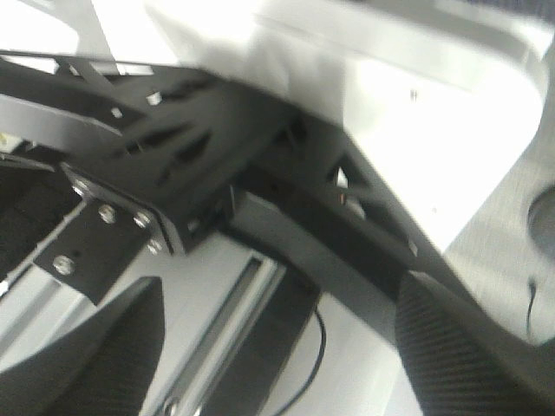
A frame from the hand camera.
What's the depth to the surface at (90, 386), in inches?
3.0 inches
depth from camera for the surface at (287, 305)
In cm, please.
34.6 centimeters
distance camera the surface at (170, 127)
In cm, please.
29.6 centimeters
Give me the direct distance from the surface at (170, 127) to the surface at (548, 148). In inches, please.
43.4 inches
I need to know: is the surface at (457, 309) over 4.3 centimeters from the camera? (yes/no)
yes
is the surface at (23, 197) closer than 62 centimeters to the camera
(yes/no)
yes
